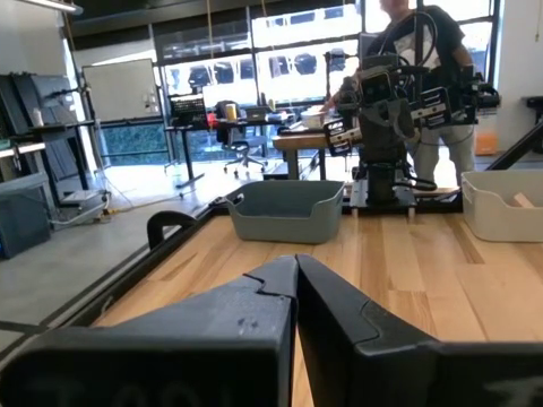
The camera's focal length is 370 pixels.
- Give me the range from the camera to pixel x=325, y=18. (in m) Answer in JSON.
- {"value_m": 4.315}
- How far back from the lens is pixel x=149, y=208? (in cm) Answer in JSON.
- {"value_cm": 396.3}
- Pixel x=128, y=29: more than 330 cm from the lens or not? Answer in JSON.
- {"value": true}
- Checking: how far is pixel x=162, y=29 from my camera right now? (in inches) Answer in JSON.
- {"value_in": 182.3}
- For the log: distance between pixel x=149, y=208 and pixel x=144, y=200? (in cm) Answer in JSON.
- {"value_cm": 27.9}
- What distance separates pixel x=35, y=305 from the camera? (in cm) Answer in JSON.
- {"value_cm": 216.6}
